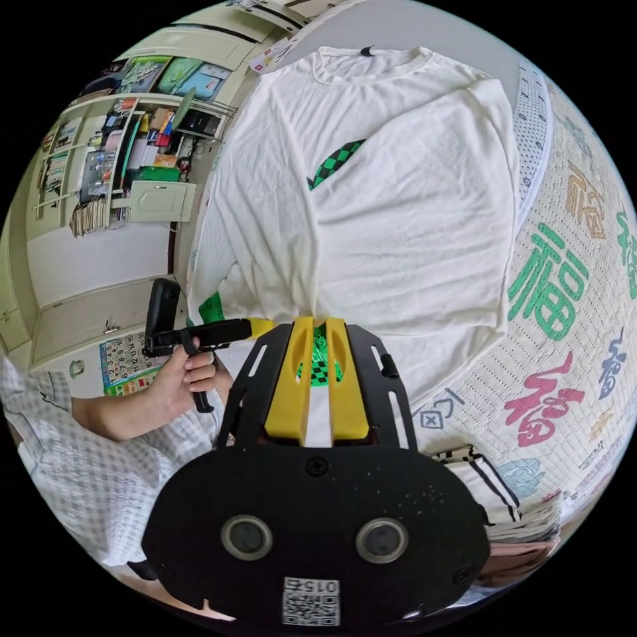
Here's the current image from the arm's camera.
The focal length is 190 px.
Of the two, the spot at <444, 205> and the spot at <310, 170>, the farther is the spot at <310, 170>.
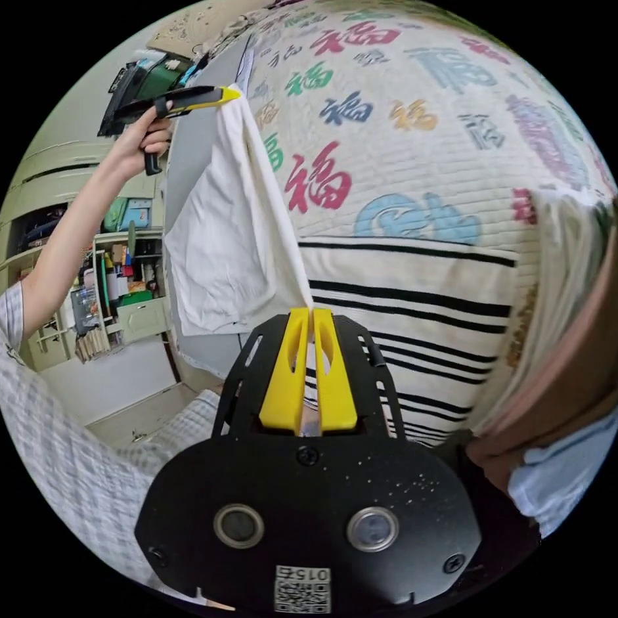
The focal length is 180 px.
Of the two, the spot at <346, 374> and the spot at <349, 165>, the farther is the spot at <349, 165>.
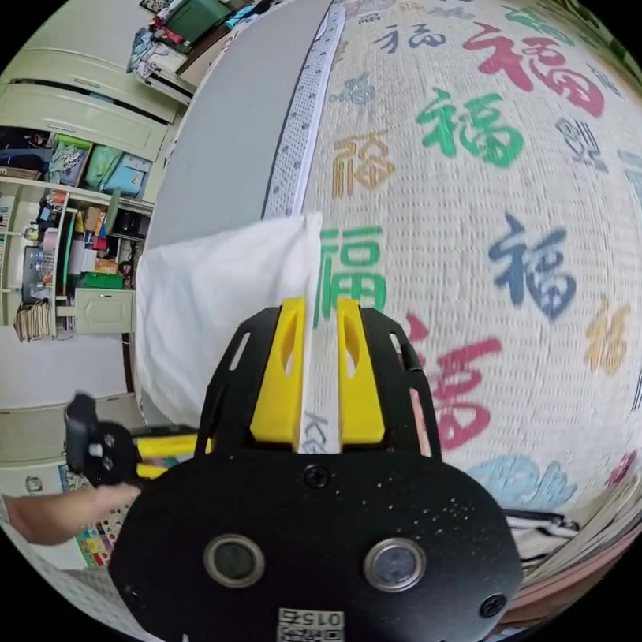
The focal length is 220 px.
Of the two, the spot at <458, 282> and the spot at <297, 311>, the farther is the spot at <458, 282>.
